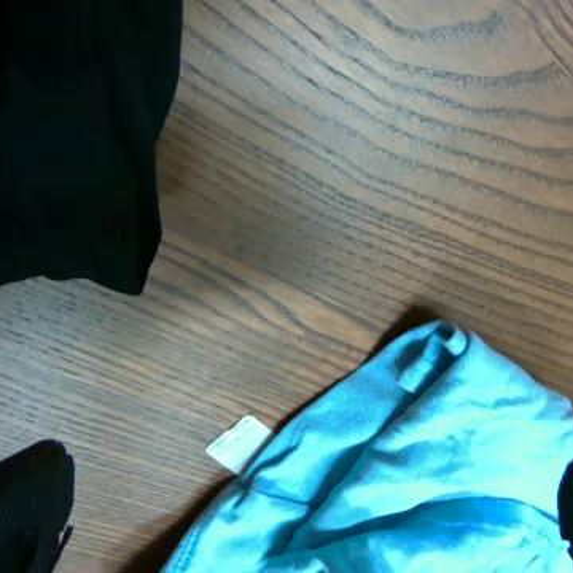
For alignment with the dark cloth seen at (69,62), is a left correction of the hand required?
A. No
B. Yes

B.

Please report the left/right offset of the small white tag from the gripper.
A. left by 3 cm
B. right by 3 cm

A.

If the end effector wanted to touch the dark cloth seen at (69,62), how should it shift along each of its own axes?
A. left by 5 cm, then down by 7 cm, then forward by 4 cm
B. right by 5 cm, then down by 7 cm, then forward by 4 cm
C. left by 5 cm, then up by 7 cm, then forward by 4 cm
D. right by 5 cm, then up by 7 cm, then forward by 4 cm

C.

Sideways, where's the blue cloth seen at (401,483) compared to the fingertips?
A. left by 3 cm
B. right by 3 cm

B.

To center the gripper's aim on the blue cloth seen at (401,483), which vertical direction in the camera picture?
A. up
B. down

B.

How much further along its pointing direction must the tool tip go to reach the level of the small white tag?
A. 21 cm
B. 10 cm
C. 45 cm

B.

